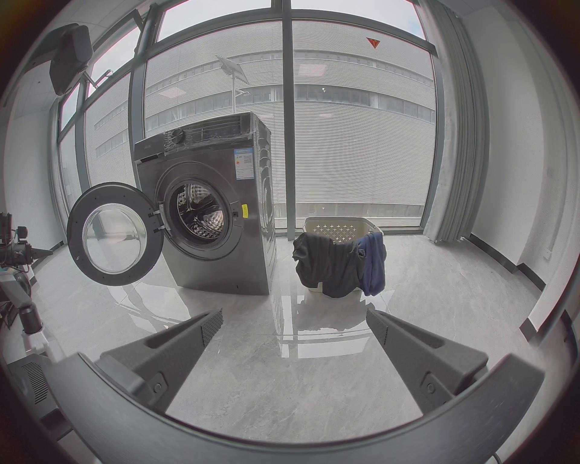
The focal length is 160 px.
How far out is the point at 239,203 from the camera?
0.573 meters

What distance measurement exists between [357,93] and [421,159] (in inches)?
34.17

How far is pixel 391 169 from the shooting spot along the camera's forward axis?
4.042 ft

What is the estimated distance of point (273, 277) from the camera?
36.88 inches

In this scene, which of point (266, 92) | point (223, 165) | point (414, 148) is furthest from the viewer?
point (414, 148)

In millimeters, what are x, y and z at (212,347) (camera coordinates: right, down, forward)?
(-319, 483, 525)

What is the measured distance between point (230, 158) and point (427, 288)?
4.060ft

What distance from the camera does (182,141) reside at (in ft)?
1.520

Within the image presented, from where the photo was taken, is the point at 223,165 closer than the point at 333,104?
Yes

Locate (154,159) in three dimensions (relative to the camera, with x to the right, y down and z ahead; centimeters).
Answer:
(-56.1, -30.0, 49.3)

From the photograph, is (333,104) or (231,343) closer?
(231,343)

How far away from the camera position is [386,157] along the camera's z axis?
1.190m

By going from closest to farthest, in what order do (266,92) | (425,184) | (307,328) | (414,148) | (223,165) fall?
(223,165)
(307,328)
(266,92)
(414,148)
(425,184)

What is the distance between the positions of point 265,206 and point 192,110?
1197mm

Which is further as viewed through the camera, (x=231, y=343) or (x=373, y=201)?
(x=373, y=201)

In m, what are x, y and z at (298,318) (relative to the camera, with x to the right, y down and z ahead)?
(0.042, 0.402, 0.673)

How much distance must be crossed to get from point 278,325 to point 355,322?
1.138ft

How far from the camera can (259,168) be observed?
1.876ft

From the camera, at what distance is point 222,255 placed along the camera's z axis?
684 mm

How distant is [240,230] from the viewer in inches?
24.62

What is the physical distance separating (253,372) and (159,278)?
0.918m

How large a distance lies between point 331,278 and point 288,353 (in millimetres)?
366

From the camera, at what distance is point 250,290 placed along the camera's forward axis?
0.774m
